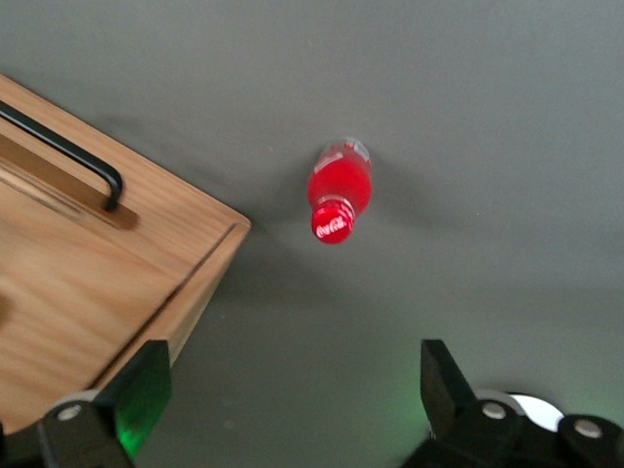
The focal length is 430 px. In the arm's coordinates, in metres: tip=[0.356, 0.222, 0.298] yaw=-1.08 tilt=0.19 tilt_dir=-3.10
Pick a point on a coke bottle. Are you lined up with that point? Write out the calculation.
Coke bottle: pixel (339, 195)
Spot straight below the gripper: (319, 223)
Gap right in the image: about 0.011 m
Gap up in the image: about 0.009 m
Image right, in the arm's axes = (cos(yaw), sin(yaw)) = (cos(-1.08), sin(-1.08)) = (0.471, -0.882)
Image up, in the arm's axes = (-sin(yaw), cos(yaw)) = (0.882, 0.471)
Move = gap right * image right + gap up * image up = 0.011 * (0.471, -0.882) + 0.009 * (0.882, 0.471) = (0.013, -0.005) m
Target = tip + move = (0.356, 0.222) + (0.013, -0.005) = (0.369, 0.217) m
Distance to move = sqrt(0.013^2 + (-0.005)^2) = 0.014 m
Lined up (within 0.02 m)? 0.014 < 0.02, so yes
